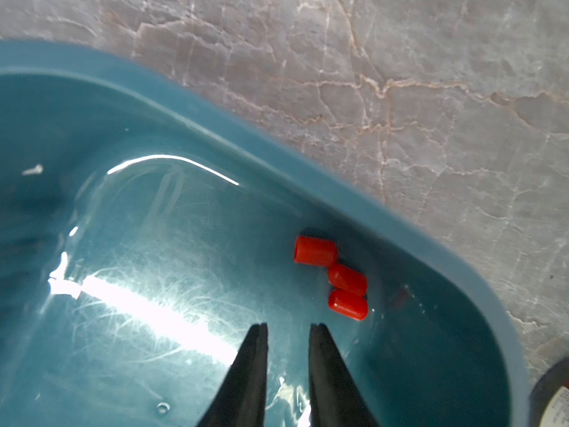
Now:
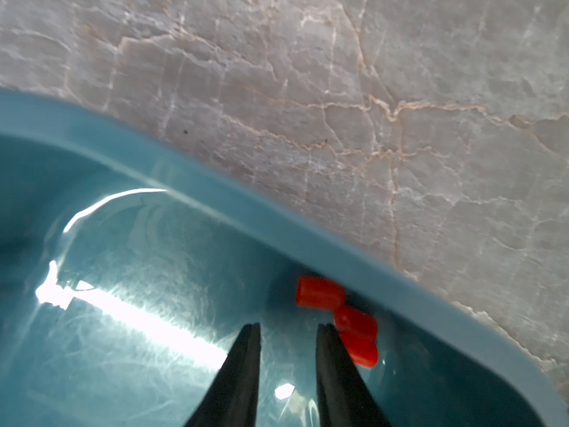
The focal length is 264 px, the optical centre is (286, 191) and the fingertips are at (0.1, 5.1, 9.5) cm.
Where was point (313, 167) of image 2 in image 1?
[309, 139]
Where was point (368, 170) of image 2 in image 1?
[359, 143]
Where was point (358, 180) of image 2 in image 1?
[350, 151]
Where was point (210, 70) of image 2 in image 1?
[217, 52]
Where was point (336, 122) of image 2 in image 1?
[329, 98]
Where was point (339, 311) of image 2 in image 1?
[332, 268]
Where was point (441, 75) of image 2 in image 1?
[426, 56]
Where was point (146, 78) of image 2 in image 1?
[161, 59]
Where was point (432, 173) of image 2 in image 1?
[418, 146]
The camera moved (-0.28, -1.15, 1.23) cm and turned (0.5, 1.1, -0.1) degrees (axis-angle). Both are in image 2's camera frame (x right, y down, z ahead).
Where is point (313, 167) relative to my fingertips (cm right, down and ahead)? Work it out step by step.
Same point in image 1: (309, 139)
Lens distortion: small
With the camera's turn undone = (309, 139) rotated by (-0.5, -1.1, 0.1) degrees = (304, 142)
Parallax in y = 142 - 167 = -25 px
Pixels from centre = 142 - 191 = -49 px
Depth = (focal length * move down - pixels from centre * move ahead) / parallax = (264 * (-1.15) - (-49) * 1.23) / (-25) = (-303.6 - (-60.27)) / (-25) = -243.33 / (-25) = 9.7 cm
Right of the camera = (x - centre x) * depth / focal length = (313 - 286) * 9.7 / 264 = 1.0 cm
Down from the camera = (y - centre y) * depth / focal length = (167 - 191) * 9.7 / 264 = -0.9 cm
Offset = (right, down, depth) - fingertips = (1.0, -0.9, 9.7) - (0.1, 5.1, 9.5) = (0.9, -6.0, 0.2) cm
If I closed now, would that point be between the fingertips? no
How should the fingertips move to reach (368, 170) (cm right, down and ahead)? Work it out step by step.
Same point in image 1: (359, 143)
Lens distortion: small
With the camera's turn undone = (359, 143) rotated by (-0.5, -1.1, 0.1) degrees = (354, 146)
Parallax in y = 146 - 170 = -24 px
Pixels from centre = 146 - 191 = -45 px
Depth = (focal length * move down - pixels from centre * move ahead) / parallax = (264 * (-1.15) - (-45) * 1.23) / (-24) = (-303.6 - (-55.35)) / (-24) = -248.25 / (-24) = 10.3 cm
Right of the camera = (x - centre x) * depth / focal length = (368 - 286) * 10.3 / 264 = 3.2 cm
Down from the camera = (y - centre y) * depth / focal length = (170 - 191) * 10.3 / 264 = -0.8 cm
Offset = (right, down, depth) - fingertips = (3.2, -0.8, 10.3) - (0.1, 5.1, 9.5) = (3.1, -5.9, 0.8) cm
If I closed now, would that point be between the fingertips? no
